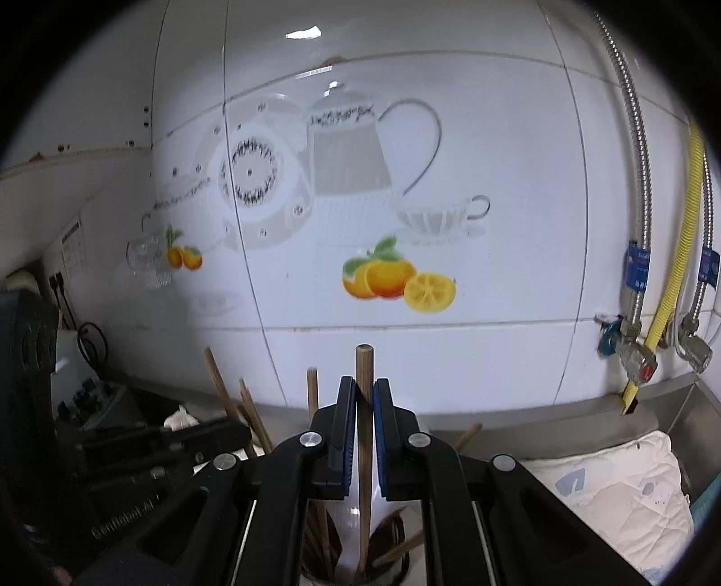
From where the picture was taken, point x=214, y=137 is about 20.8 cm away.
Judging by eye, point x=569, y=413 is 23.4 cm from the camera.
The camera sees point x=176, y=348 at a depth of 33.7 cm.
Checking point x=161, y=434 against point x=444, y=399, the one with less depth is point x=161, y=434.
Looking through the camera, point x=251, y=156 is about 21.3 cm away.
Measured from the camera, point x=473, y=178 is 18.9 cm away.
